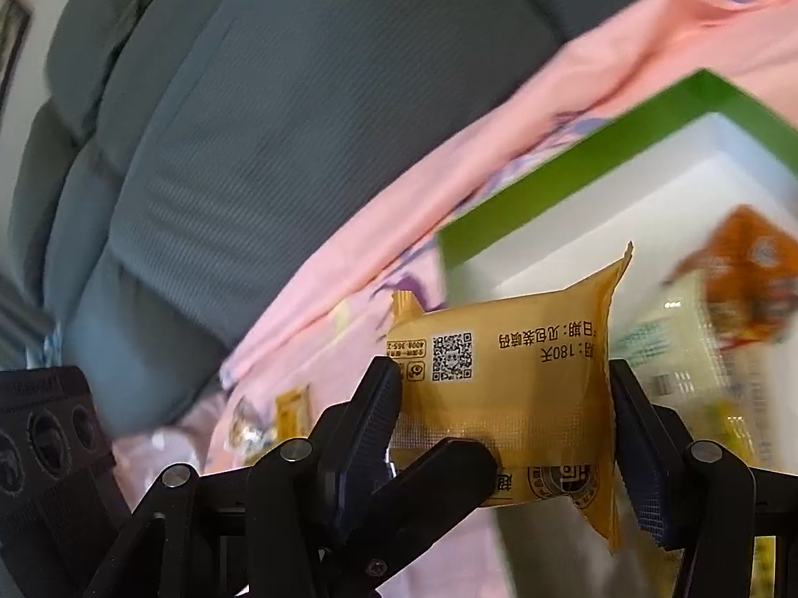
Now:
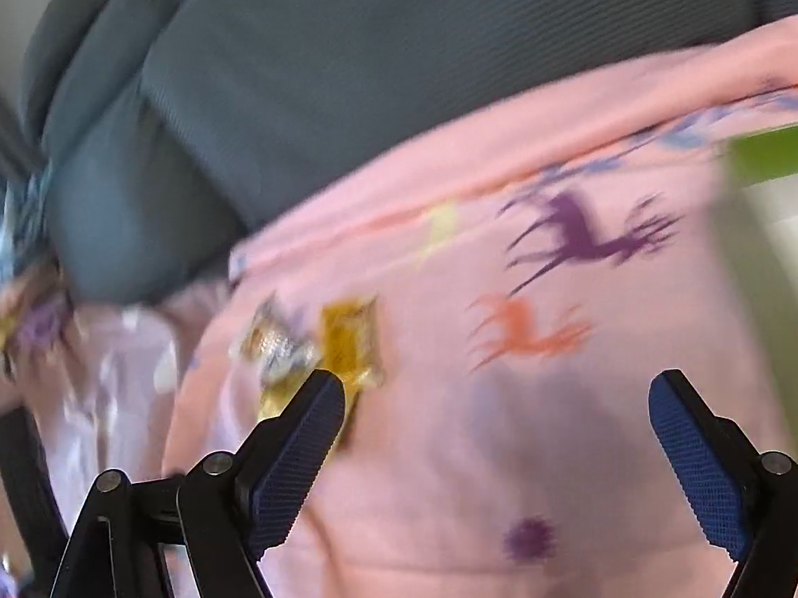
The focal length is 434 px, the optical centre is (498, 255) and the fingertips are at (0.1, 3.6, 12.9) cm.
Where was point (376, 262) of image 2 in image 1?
[308, 356]
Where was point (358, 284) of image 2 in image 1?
[298, 375]
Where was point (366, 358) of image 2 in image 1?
[303, 431]
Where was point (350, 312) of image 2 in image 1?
[292, 398]
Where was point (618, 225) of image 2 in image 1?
[437, 294]
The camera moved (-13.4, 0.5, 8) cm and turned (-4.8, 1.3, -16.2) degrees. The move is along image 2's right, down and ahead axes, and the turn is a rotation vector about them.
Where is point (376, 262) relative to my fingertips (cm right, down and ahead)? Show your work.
In image 1: (308, 356)
Lens distortion: too large to triangulate
Estimated depth ≈ 35.5 cm
Right of the camera ≈ -10.2 cm
Down from the camera ≈ 0.6 cm
From the fingertips = (right, down, depth) − fingertips = (-10.2, 0.6, 35.5) − (0.1, 3.6, 12.9) = (-10.3, -3.0, 22.6) cm
Between the fingers? no
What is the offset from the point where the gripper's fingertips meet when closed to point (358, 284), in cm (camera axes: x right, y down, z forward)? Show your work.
In image 1: (298, 375)
Lens distortion: too large to triangulate
Estimated depth ≈ 34.7 cm
Right of the camera ≈ -11.6 cm
Down from the camera ≈ 2.4 cm
From the fingertips = (right, down, depth) − fingertips = (-11.6, 2.4, 34.7) − (0.1, 3.6, 12.9) = (-11.7, -1.2, 21.8) cm
Between the fingers? no
